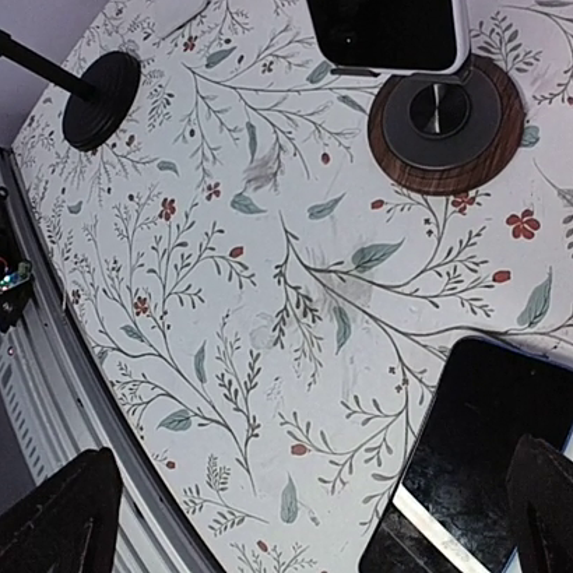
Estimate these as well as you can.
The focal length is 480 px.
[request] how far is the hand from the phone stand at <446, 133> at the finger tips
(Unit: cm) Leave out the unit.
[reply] 20.3
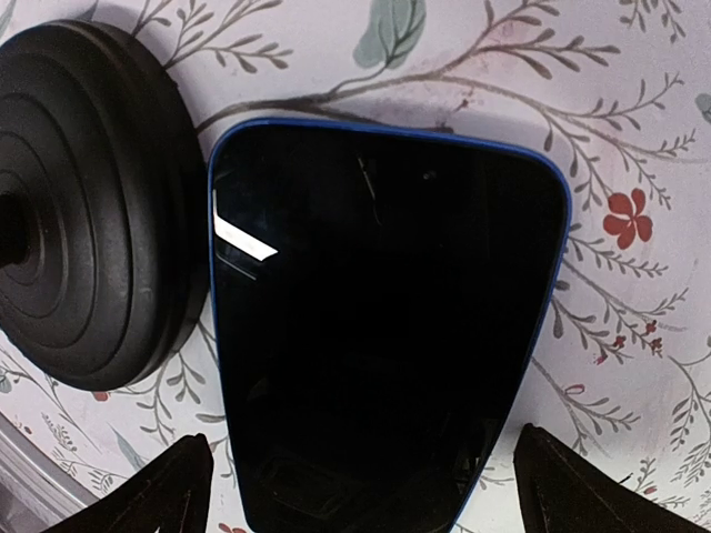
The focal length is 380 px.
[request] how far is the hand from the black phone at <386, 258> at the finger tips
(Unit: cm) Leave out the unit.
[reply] 5.8
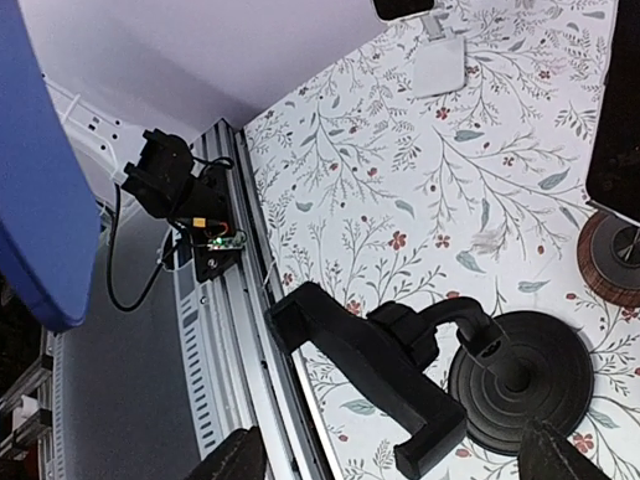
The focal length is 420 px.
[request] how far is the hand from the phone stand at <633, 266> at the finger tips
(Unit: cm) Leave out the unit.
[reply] 27.5
